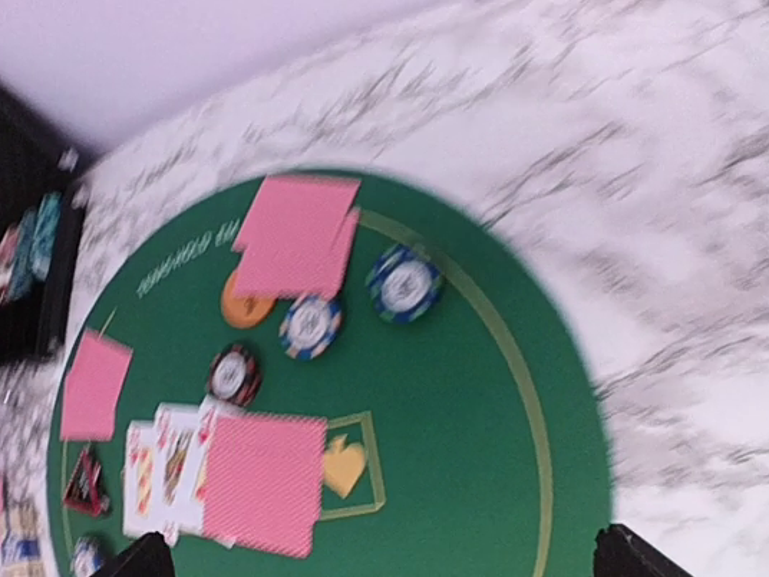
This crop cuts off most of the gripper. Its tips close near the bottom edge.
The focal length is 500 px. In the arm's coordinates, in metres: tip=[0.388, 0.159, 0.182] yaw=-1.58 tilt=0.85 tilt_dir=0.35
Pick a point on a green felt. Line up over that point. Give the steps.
Green felt: pixel (508, 448)
Spot straight below the gripper: (502, 506)
Offset right in the picture ≈ 0.004 m
Offset up in the picture ≈ 0.031 m
Picture right, in the arm's axes = (cos(yaw), sin(yaw)) = (cos(-1.58), sin(-1.58)) = (-0.009, -1.000)
Picture up, in the arm's axes = (-sin(yaw), cos(yaw)) = (1.000, -0.009)
Move = offset right * picture right + offset up * picture up = 0.004 * (-0.009, -1.000) + 0.031 * (1.000, -0.009) = (0.031, -0.004) m
Goal = tip + move = (0.388, 0.159) + (0.031, -0.004) = (0.419, 0.155) m
Length of the move = sqrt(0.031^2 + (-0.004)^2) = 0.031 m
Lined up already (within 0.02 m)? 0.031 >= 0.02, so no
